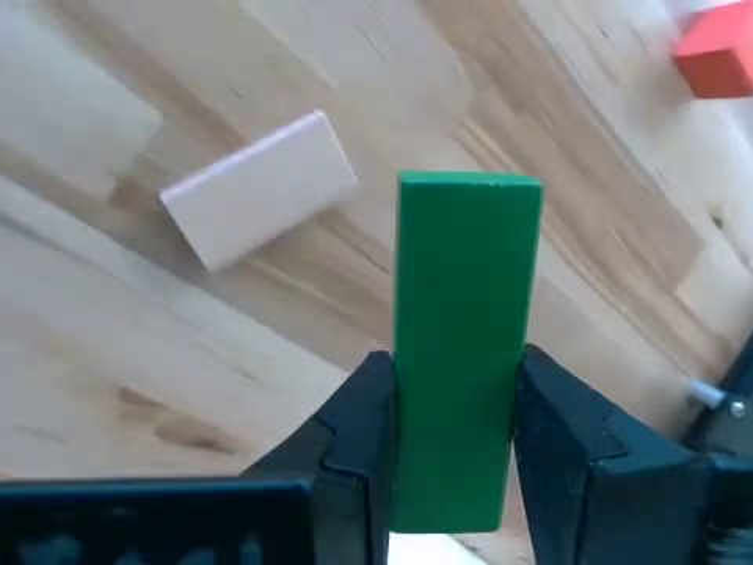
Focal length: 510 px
What does the green block seen at column 468, row 222 measure across, in metres? Just the number. Answer: 0.023
